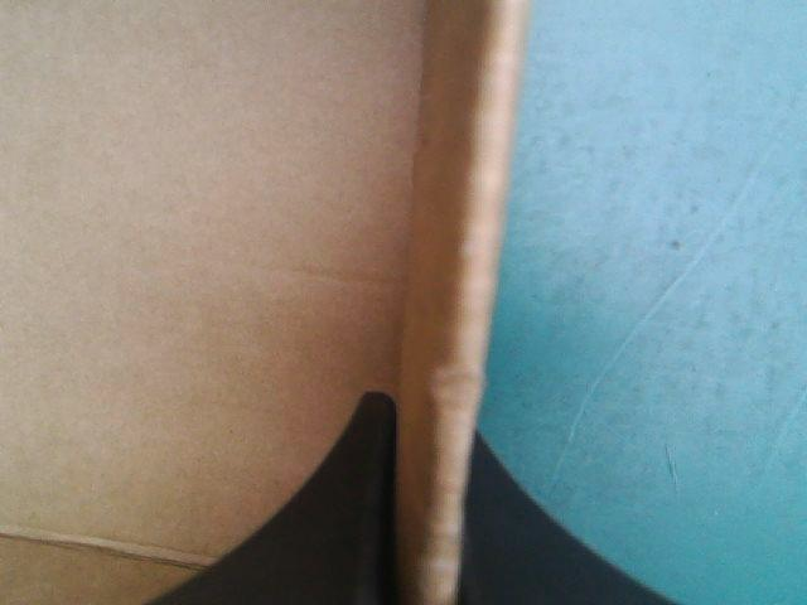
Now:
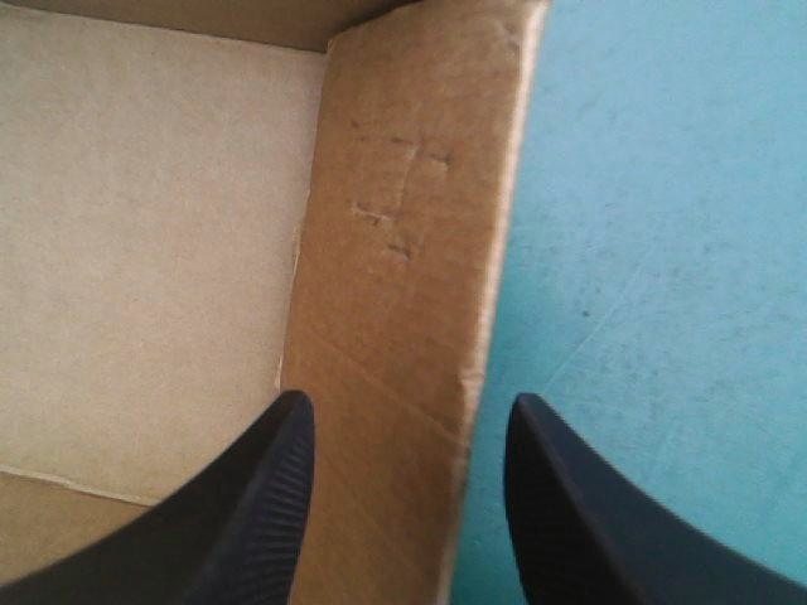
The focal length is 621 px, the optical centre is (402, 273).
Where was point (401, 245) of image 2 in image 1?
moved
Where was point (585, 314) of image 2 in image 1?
[675, 245]
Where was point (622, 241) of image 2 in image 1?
[731, 131]
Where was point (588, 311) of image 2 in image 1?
[679, 241]
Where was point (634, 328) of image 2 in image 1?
[748, 262]
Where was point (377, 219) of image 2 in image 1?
moved
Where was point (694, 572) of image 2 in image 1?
on the gripper
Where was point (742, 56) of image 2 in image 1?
out of view
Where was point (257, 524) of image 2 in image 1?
on the gripper
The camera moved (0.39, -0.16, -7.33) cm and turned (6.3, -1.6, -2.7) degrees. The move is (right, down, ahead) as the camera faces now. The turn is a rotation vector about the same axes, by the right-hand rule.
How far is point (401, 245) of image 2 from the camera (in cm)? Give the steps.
Match in image 1: it moved, so can't triangulate
Depth by eye ≈ 14.7 cm
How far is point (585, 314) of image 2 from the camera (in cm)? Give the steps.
Match in image 1: (675, 245)
Lens distortion: small
With the camera's turn undone = (675, 245) rotated by (-6.3, 1.6, 2.7) degrees = (696, 327)
Parallax in x = 696 - 585 = 111 px
Pixels from centre = 696 - 402 = 294 px
Depth = (focal length * move right - pixels from centre * move ahead) / parallax = (621 * 0.39 - 294 * (-7.33)) / 111 = (242.19 - (-2155.02)) / 111 = 2397.21 / 111 = 21.6 cm
